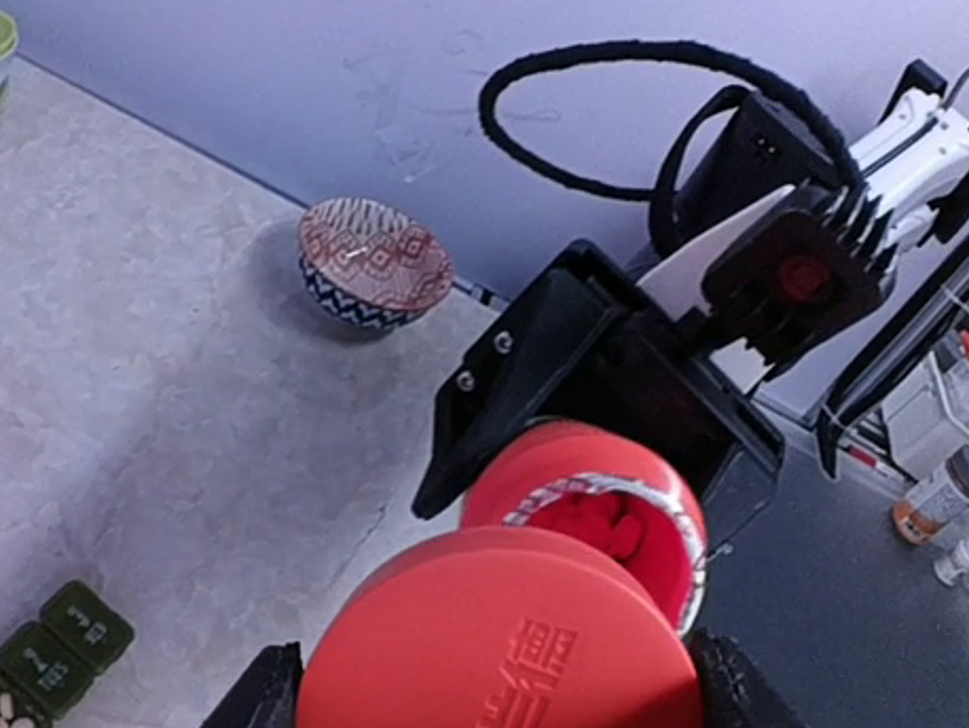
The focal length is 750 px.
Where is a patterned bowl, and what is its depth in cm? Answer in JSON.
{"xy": [373, 267], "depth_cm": 56.2}
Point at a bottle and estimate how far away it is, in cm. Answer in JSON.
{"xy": [961, 479], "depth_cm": 60.5}
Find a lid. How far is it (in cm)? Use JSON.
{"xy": [500, 663], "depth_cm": 8.1}
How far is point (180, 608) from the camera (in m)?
0.333
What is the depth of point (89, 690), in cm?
27.9
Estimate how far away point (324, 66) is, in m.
0.634
